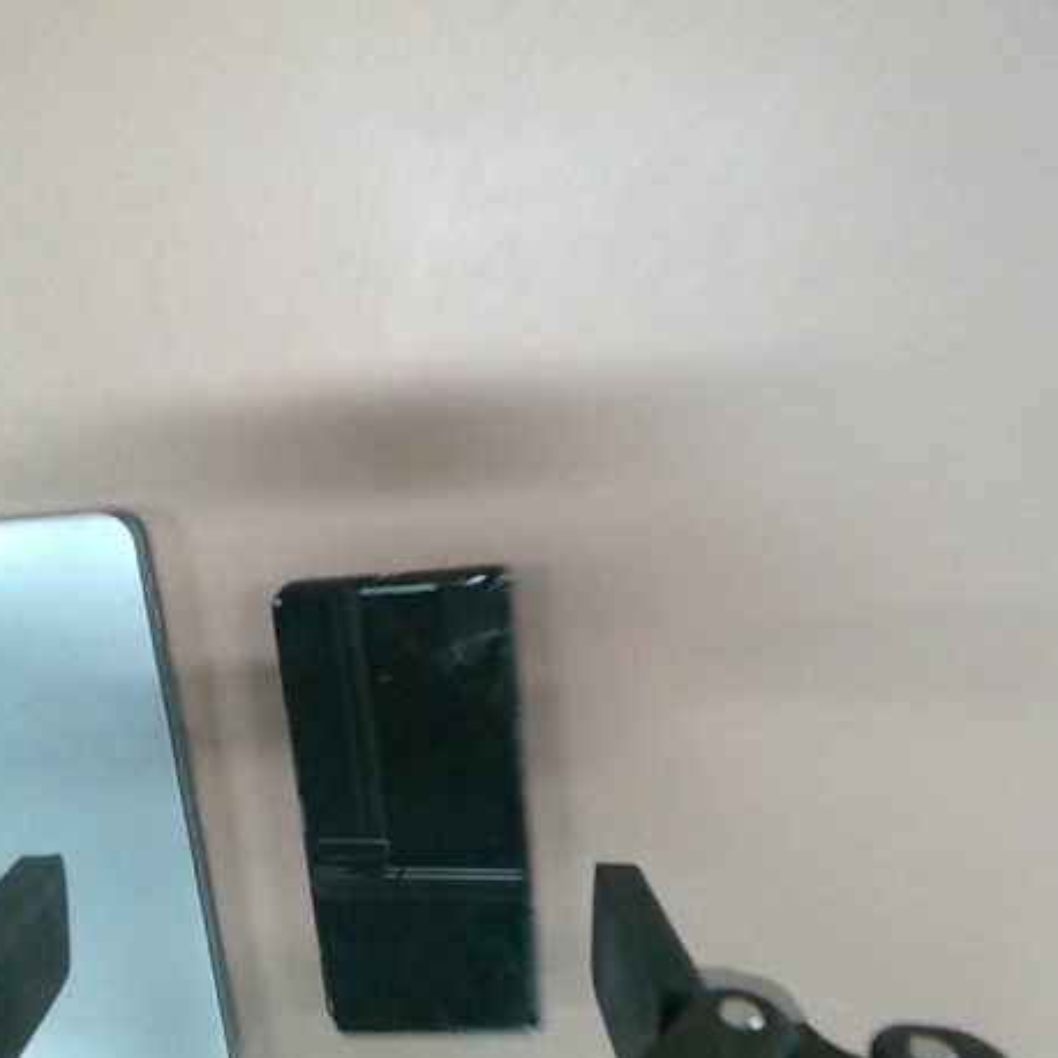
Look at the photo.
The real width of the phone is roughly 6.8 centimetres.
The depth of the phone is 27.7 centimetres.
